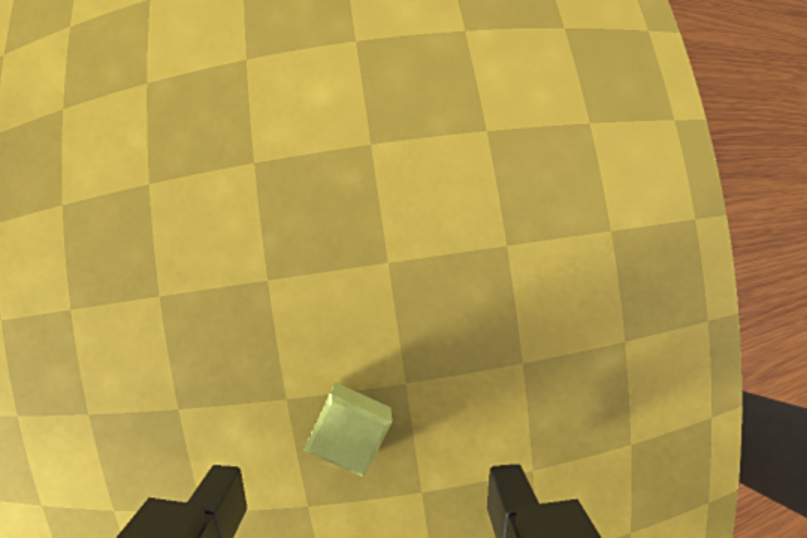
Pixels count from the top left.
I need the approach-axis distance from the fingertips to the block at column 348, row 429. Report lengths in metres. around 0.006 metres
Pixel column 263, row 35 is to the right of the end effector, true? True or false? false
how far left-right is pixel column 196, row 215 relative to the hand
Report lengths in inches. left 2.2 inches
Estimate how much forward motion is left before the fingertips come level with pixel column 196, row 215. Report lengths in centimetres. around 3.2 centimetres
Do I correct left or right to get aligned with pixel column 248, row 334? left
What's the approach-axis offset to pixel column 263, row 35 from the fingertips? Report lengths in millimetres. around 42 millimetres
